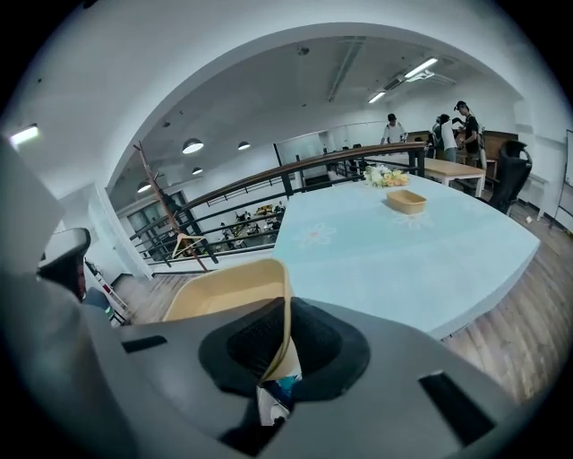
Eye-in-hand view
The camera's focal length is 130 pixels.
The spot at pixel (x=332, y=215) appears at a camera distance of 56.8 centimetres.
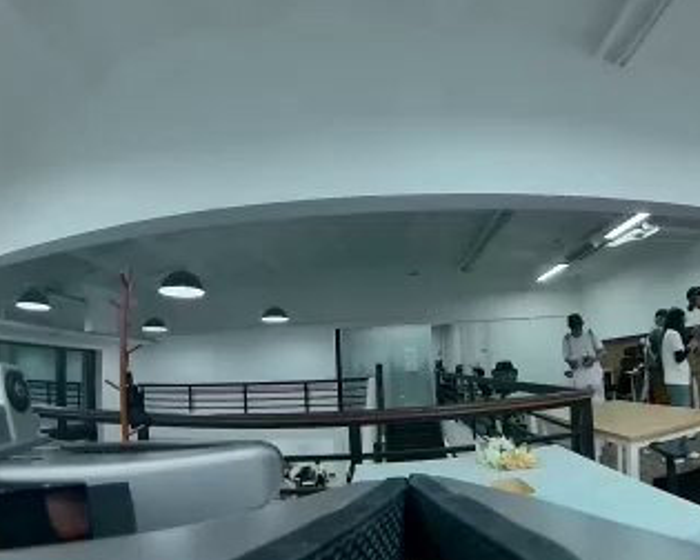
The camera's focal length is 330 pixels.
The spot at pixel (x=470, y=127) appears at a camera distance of 192.0 centimetres.
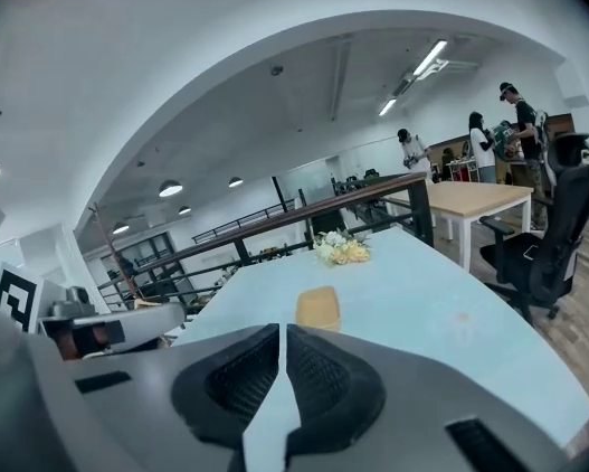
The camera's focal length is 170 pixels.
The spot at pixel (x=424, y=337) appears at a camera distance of 27.5 centimetres.
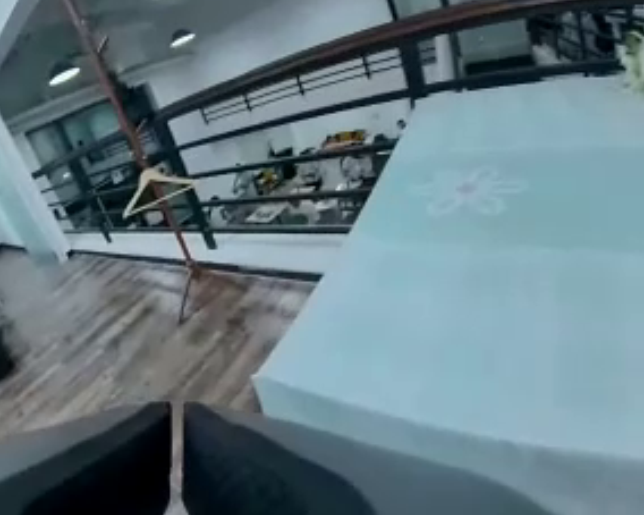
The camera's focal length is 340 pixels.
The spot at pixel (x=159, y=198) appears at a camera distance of 140.6 centimetres.
